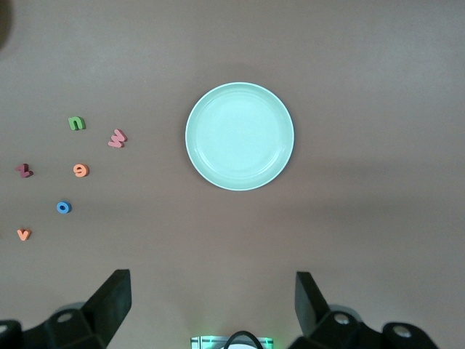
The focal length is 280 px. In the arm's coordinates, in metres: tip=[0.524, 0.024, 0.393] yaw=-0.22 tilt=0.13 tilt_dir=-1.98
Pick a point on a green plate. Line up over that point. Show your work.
Green plate: at (240, 137)
Spot straight below the gripper: (231, 158)
Error right in the picture ≈ 0.018 m
Error up in the picture ≈ 0.041 m
Picture right, in the arm's axes = (cos(yaw), sin(yaw)) = (cos(-0.22), sin(-0.22)) = (0.976, -0.218)
Picture up, in the arm's axes = (-sin(yaw), cos(yaw)) = (0.218, 0.976)
Move = error right × picture right + error up × picture up = 0.018 × (0.976, -0.218) + 0.041 × (0.218, 0.976) = (0.027, 0.036) m
New position = tip + move = (0.524, 0.024) + (0.027, 0.036) = (0.551, 0.060) m
Distance to move = √(0.027² + 0.036²) = 0.045 m
Lined up to begin with (within 0.02 m)? 0.045 ≥ 0.02, so no
